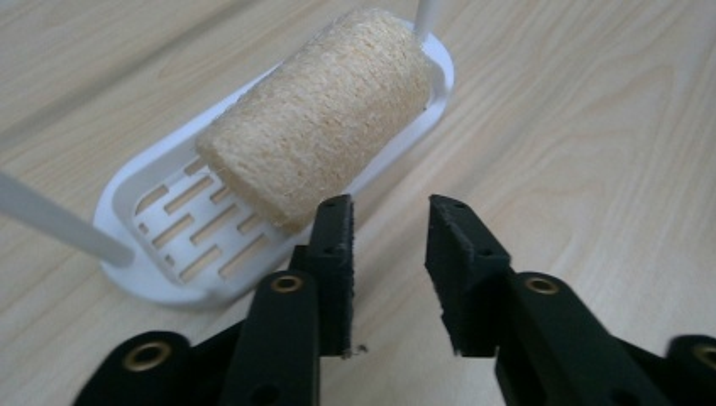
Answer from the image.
depth of the point at column 2, row 271 (mm): 136
depth of the white slotted tray at column 159, row 257 (mm): 139
depth of the point at column 650, row 263 (mm): 152
depth of the point at column 694, row 305 (mm): 146
depth of the point at column 229, row 237 (mm): 145
